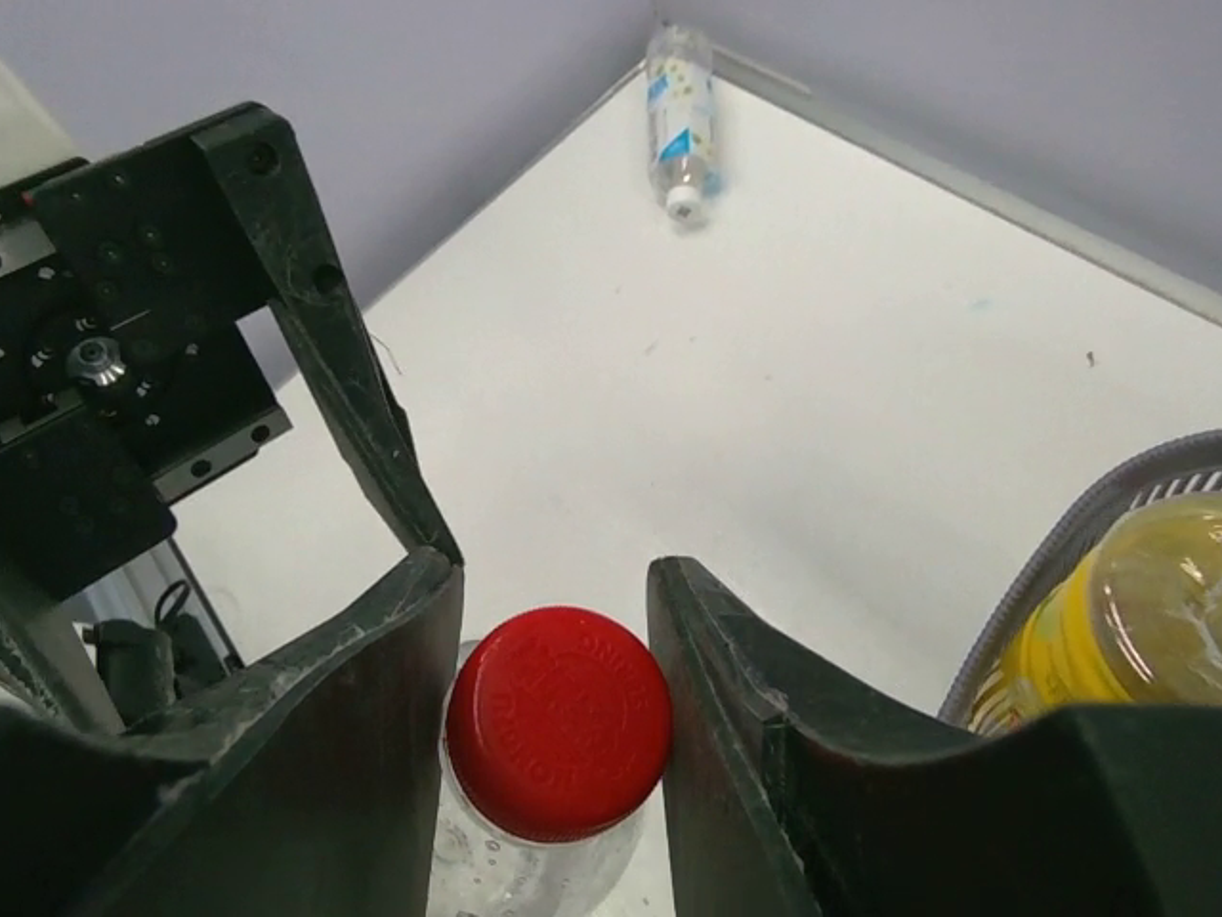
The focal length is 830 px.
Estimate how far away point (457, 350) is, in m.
0.776
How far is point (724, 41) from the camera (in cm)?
84.0
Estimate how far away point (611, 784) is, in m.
0.108
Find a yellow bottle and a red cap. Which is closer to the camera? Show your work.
Yellow bottle: pixel (1219, 606), depth ≈ 18.5 cm
Red cap: pixel (560, 698), depth ≈ 11.4 cm
Comparison: 11.4 < 18.5
Answer: red cap
